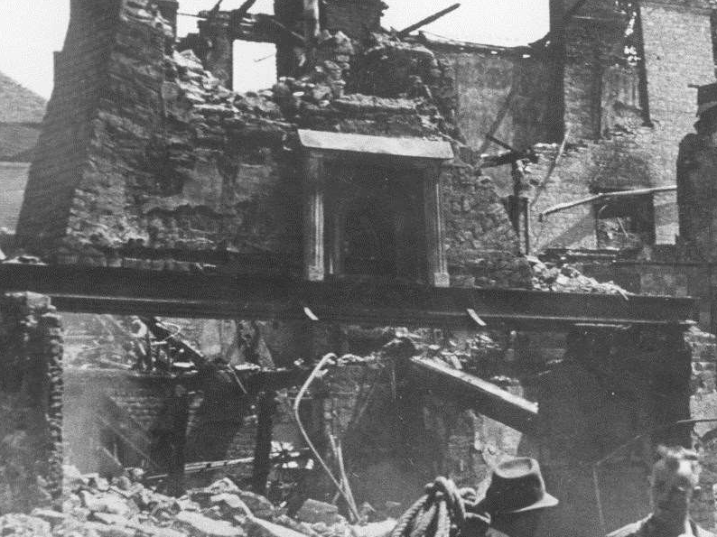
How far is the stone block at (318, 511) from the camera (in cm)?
1496.9
